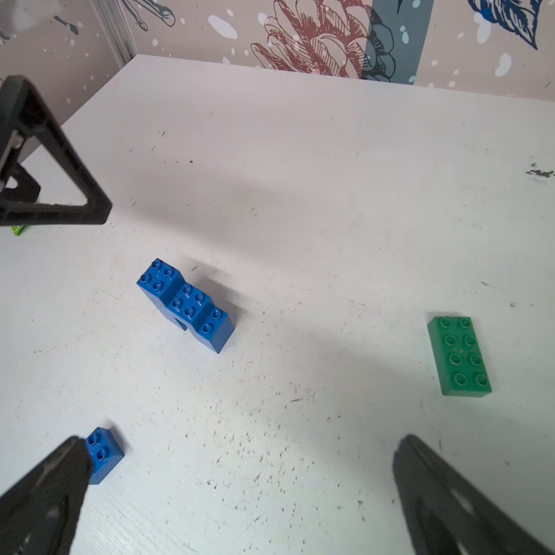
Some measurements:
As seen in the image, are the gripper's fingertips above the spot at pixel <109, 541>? Yes
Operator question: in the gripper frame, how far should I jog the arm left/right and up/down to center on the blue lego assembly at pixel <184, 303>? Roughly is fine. Left: 6cm, then down: 7cm
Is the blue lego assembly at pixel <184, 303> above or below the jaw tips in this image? Above
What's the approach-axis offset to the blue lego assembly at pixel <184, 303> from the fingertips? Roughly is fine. 20cm
